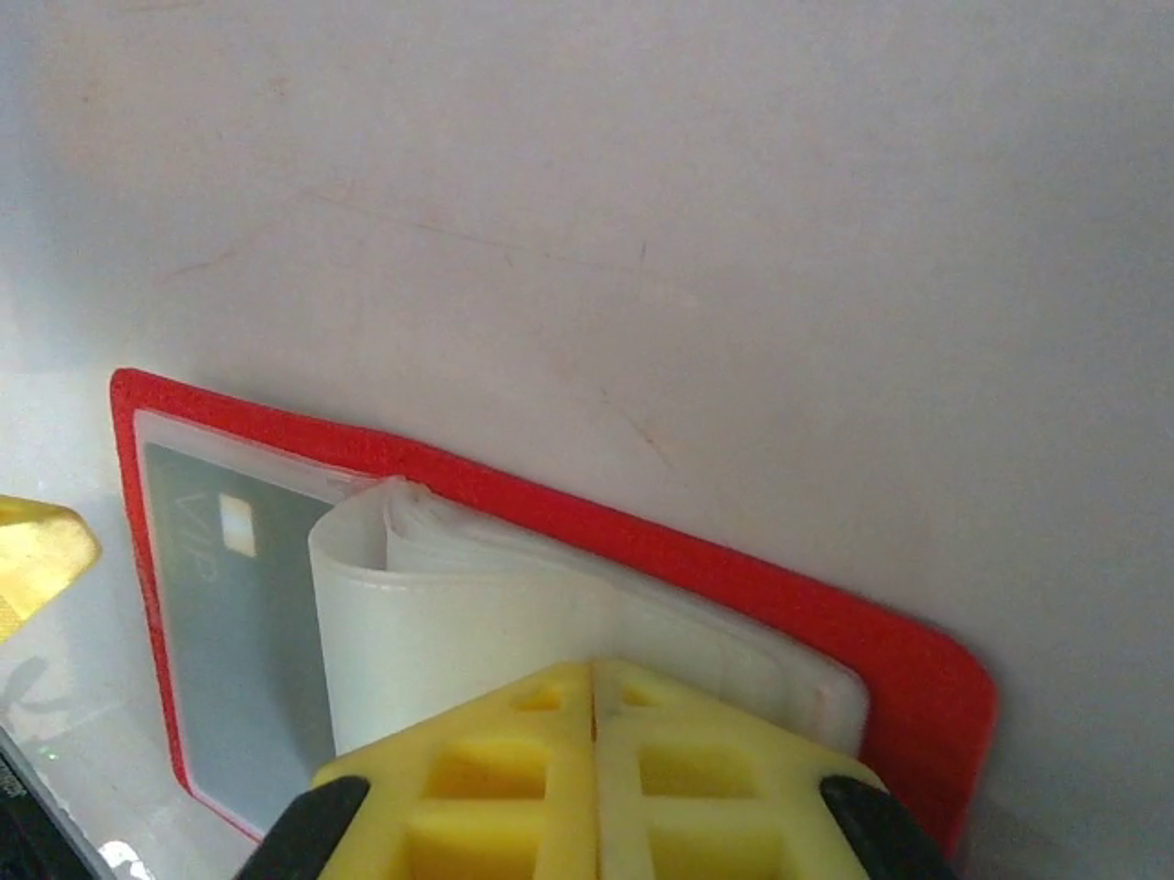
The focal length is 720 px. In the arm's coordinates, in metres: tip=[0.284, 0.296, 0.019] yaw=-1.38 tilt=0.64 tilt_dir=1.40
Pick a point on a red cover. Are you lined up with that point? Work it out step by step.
Red cover: pixel (936, 701)
Where the gripper would land if lowered straight down: (622, 673)
Offset right in the image ~ 0.039 m
Offset up in the image ~ 0.013 m (measured parallel to the ground, though from here the point appears below the landing spot)
Image right, in the arm's axes = (cos(yaw), sin(yaw)) = (cos(-1.38), sin(-1.38)) = (0.190, -0.982)
Image up, in the arm's axes = (-sin(yaw), cos(yaw)) = (0.982, 0.190)
Move = offset right * image right + offset up * image up = 0.039 * (0.190, -0.982) + 0.013 * (0.982, 0.190) = (0.020, -0.036) m
Goal = tip + move = (0.284, 0.296) + (0.020, -0.036) = (0.304, 0.260) m
Length of the move = sqrt(0.020**2 + (-0.036)**2) = 0.041 m
Lined up (within 0.02 m)? 0.041 >= 0.02, so no
